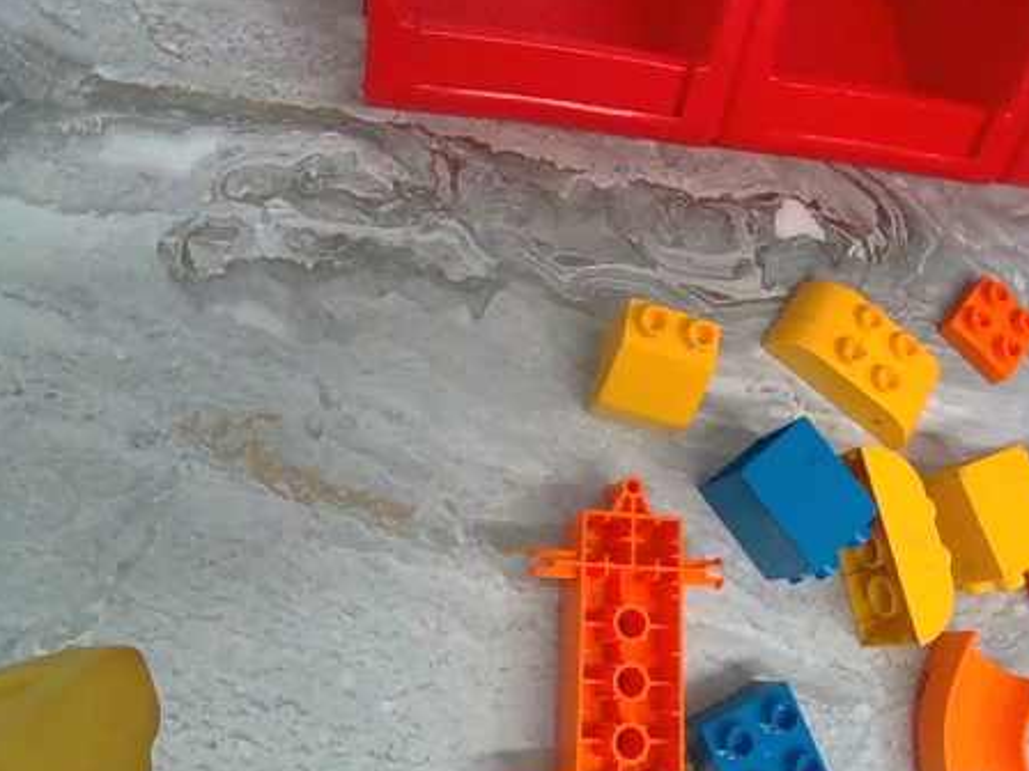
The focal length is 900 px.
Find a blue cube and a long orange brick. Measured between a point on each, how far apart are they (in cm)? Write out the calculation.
Blue cube: at (788, 494), depth ≈ 27.7 cm
Long orange brick: at (628, 678), depth ≈ 25.9 cm
Offset across the image ≈ 7.1 cm
Depth offset = 27.7 - 25.9 = 1.8 cm
Distance = √(offset across the image² + depth offset²) = √(7.1² + 1.8²) = 7.3 cm
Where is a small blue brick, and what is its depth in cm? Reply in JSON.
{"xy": [766, 751], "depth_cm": 26.1}
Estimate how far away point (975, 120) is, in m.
0.33
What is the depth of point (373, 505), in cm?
27.0
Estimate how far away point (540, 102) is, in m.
0.30
